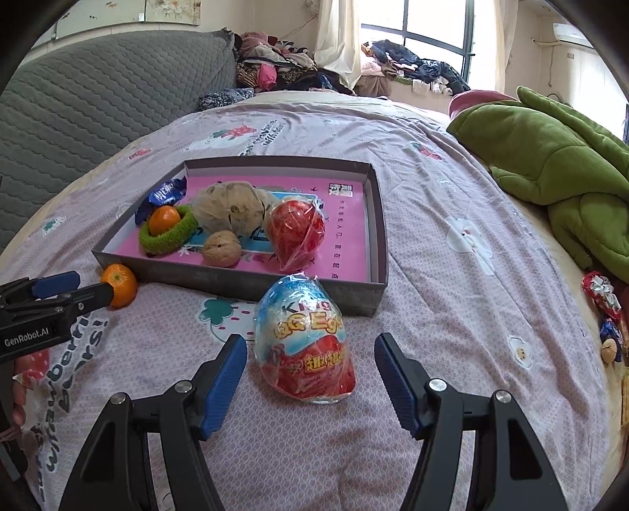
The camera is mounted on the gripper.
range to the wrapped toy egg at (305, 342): 4 inches
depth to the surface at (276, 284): 5 inches
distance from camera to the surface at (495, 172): 15 inches
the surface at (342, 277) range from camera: 8 inches
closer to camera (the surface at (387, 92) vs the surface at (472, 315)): The surface at (472, 315)
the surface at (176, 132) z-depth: 21 inches
